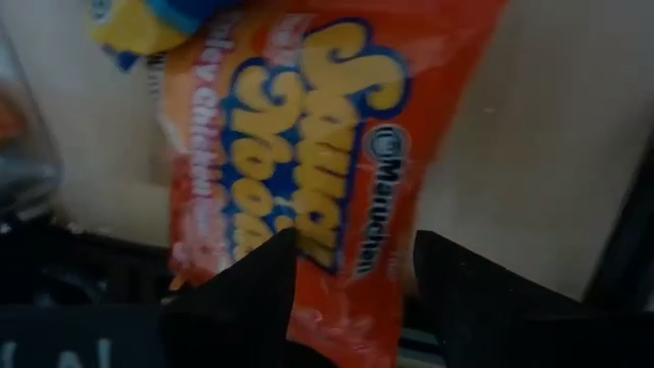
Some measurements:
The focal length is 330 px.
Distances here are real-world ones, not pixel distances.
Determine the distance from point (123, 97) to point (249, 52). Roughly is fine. 4 inches
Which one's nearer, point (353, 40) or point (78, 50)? point (353, 40)
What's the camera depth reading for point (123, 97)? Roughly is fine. 6 inches
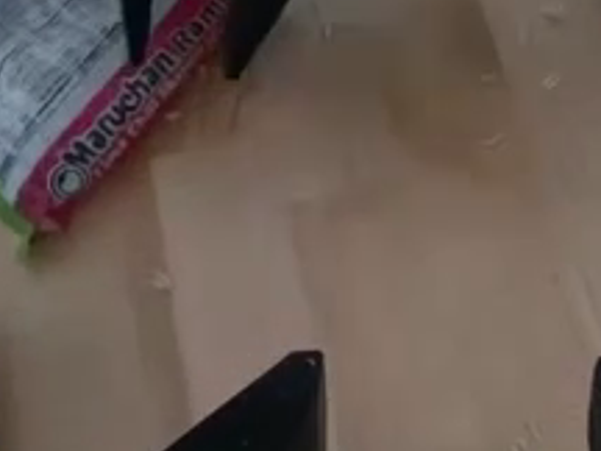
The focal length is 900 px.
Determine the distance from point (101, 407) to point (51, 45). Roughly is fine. 5 inches
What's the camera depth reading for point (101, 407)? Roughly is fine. 12 inches
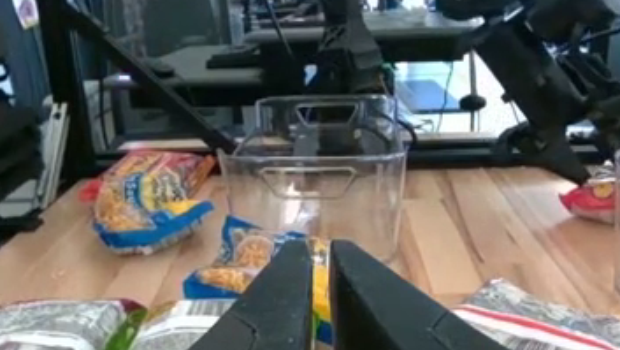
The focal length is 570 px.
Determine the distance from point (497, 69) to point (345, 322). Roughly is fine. 22 inches
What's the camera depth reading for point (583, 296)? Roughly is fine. 19 inches
